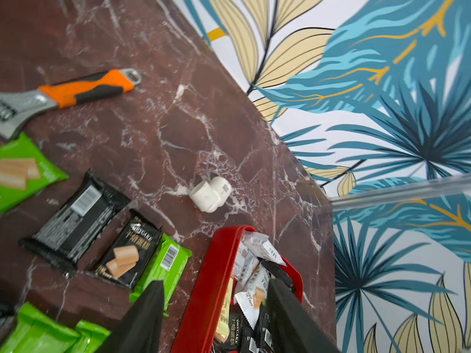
I need to move sideways to line up with the green packet @ (165, 267), and the move is 6 cm left.
From the end effector fingertips to the white pipe fitting @ (210, 194) it is 20 cm.
The along-axis distance from the fingertips to the green packet @ (165, 267) works out to 11 cm.
